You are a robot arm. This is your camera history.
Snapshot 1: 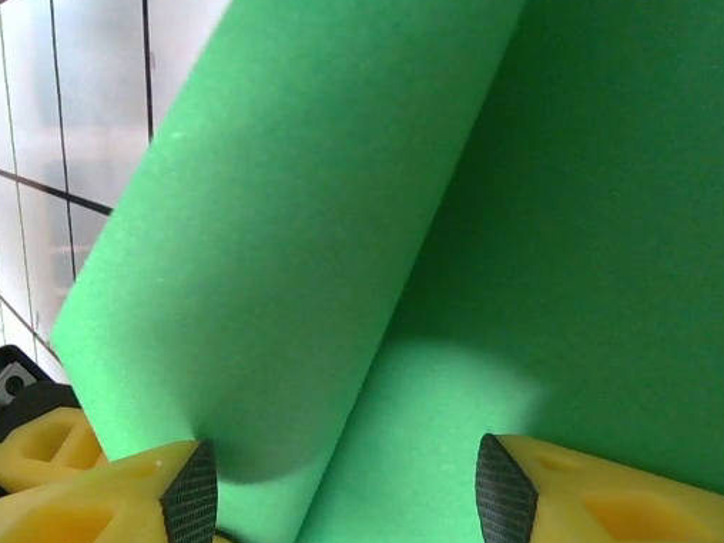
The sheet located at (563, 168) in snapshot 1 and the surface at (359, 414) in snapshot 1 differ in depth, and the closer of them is the sheet located at (563, 168) in snapshot 1.
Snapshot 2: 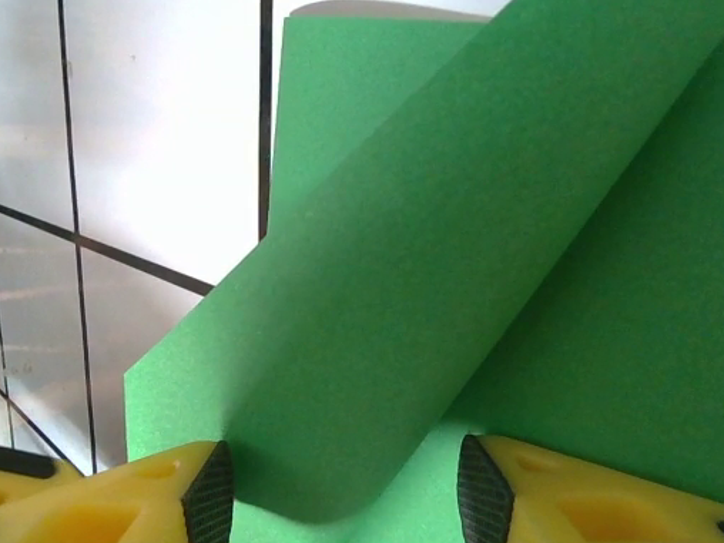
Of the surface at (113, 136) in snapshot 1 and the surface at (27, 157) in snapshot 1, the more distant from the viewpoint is the surface at (27, 157) in snapshot 1.
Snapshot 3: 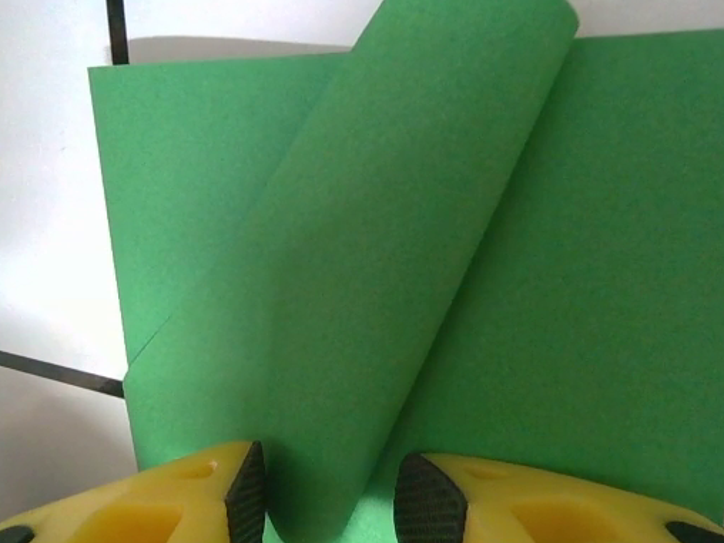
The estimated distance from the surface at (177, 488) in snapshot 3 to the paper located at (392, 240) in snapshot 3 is 43 millimetres.
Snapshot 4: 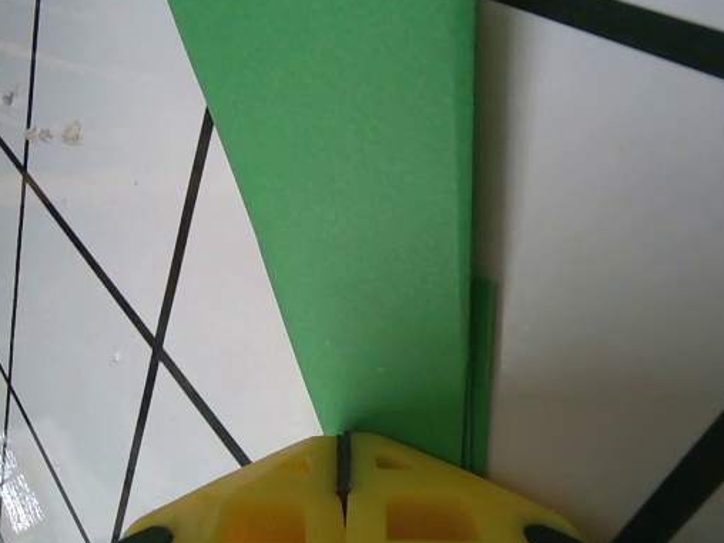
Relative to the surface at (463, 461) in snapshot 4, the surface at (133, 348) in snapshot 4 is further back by 68 millimetres.
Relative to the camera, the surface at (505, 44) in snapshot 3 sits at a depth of 62 millimetres.
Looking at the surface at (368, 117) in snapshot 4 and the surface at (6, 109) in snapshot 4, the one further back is the surface at (6, 109) in snapshot 4.
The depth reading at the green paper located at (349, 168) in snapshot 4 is 82 millimetres.
